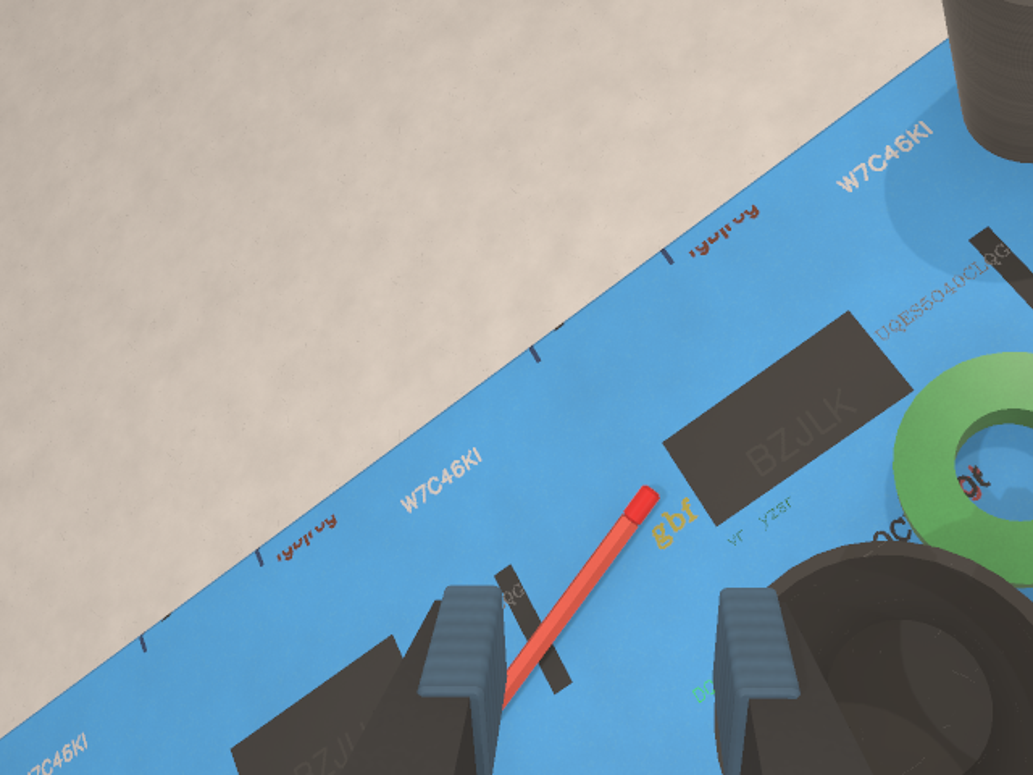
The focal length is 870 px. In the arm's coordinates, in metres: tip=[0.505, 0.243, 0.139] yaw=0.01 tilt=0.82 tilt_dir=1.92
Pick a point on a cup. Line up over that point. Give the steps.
Cup: at (940, 664)
Where the gripper would land if it went straight down: (759, 638)
Offset right in the picture ~ 0.038 m
Offset up in the picture ~ -0.006 m
Picture right, in the arm's axes = (cos(yaw), sin(yaw)) = (cos(0.01), sin(0.01)) = (1.000, 0.010)
Picture up, in the arm's axes = (-sin(yaw), cos(yaw)) = (-0.010, 1.000)
Move = offset right * picture right + offset up * picture up = 0.038 * (1.000, 0.010) + (-0.006) * (-0.010, 1.000) = (0.038, -0.006) m
Target = tip + move = (0.505, 0.243) + (0.038, -0.006) = (0.543, 0.237) m
Distance to move = sqrt(0.038**2 + (-0.006)**2) = 0.038 m
Already lined up (within 0.02 m)? 0.038 >= 0.02, so no
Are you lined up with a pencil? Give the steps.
Pencil: at (580, 588)
Where the gripper would land if it went straight down: (759, 638)
Offset right in the picture ~ -0.073 m
Offset up in the picture ~ 0.016 m
Picture right, in the arm's axes = (cos(yaw), sin(yaw)) = (cos(0.01), sin(0.01)) = (1.000, 0.010)
Picture up, in the arm's axes = (-sin(yaw), cos(yaw)) = (-0.010, 1.000)
Move = offset right * picture right + offset up * picture up = -0.073 * (1.000, 0.010) + 0.016 * (-0.010, 1.000) = (-0.073, 0.015) m
Target = tip + move = (0.505, 0.243) + (-0.073, 0.015) = (0.432, 0.258) m
Distance to move = sqrt((-0.073)**2 + 0.015**2) = 0.075 m
Lined up (within 0.02 m)? 0.075 >= 0.02, so no
